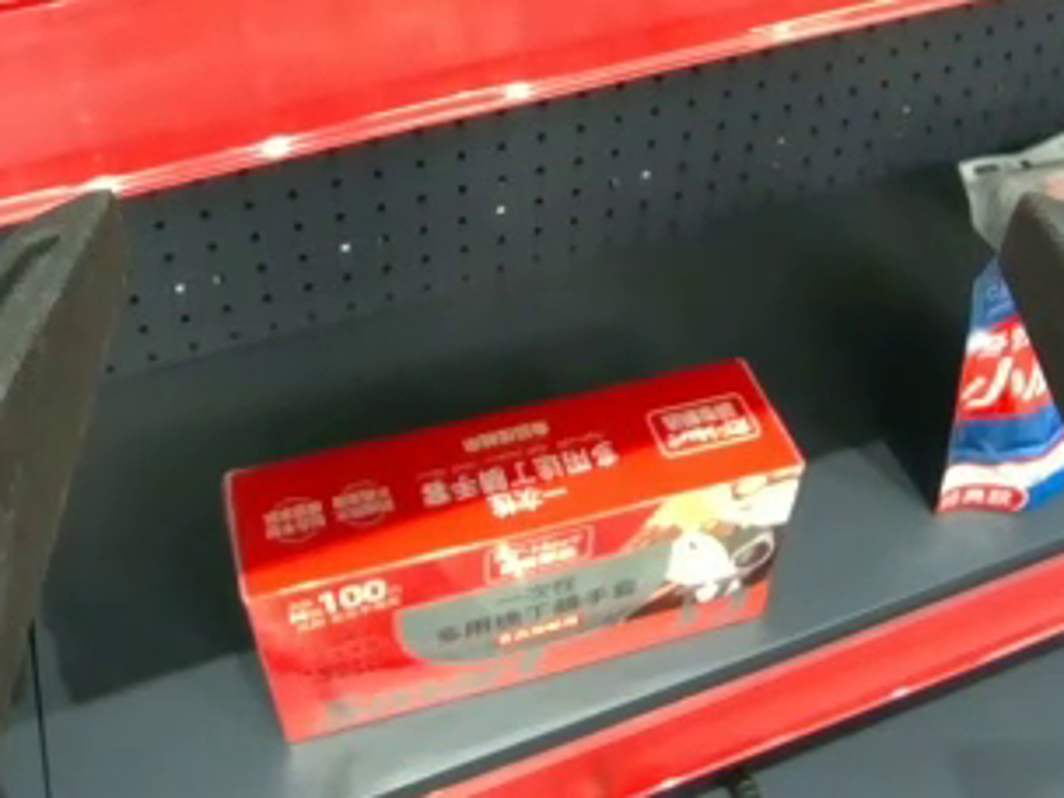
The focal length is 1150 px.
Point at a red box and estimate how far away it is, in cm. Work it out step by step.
Position in the image: (491, 551)
Opposite edges: (250, 609), (800, 472)
Size in pixels = √((800 - 250)² + (609 - 472)²) = 567 px
Real size ≈ 23.2 cm
Distance = focal length · real size / size in pixels = 1150 · 23.2 / 567 = 47.1 cm
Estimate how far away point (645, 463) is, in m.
0.48
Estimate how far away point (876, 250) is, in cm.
74.7
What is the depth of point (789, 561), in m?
0.59
